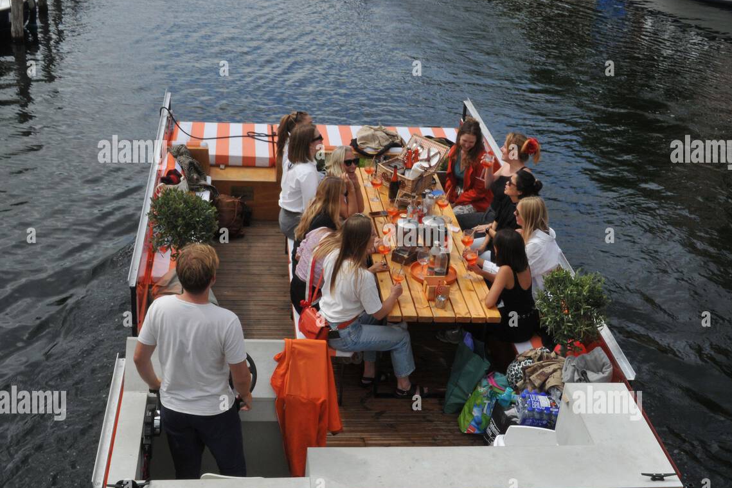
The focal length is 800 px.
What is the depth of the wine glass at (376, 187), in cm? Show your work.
Edges: (376, 175), (374, 200)
Actual span ≈ 29.9 cm
Apparent span = √((376 − 374)² + (200 − 175)²) = 25 px
Depth = focal length × actual span ÷ apparent span = 800 × 29.9 ÷ 25 = 956.8 cm
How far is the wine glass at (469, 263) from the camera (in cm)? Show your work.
Edges: (465, 249), (478, 276)
Actual span ≈ 28.5 cm
Apparent span = √((478 − 465)² + (276 − 249)²) = 30 px
Depth = focal length × actual span ÷ apparent span = 800 × 28.5 ÷ 30 = 760.0 cm
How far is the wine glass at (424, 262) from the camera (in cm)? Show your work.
Edges: (426, 248), (422, 277)
Actual span ≈ 27.5 cm
Apparent span = √((426 − 422)² + (277 − 248)²) = 29 px
Depth = focal length × actual span ÷ apparent span = 800 × 27.5 ÷ 29 = 758.6 cm
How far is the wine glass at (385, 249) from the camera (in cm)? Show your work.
Edges: (386, 239), (380, 261)
Actual span ≈ 21.1 cm
Apparent span = √((386 − 380)² + (261 − 239)²) = 23 px
Depth = focal length × actual span ÷ apparent span = 800 × 21.1 ÷ 23 = 733.9 cm
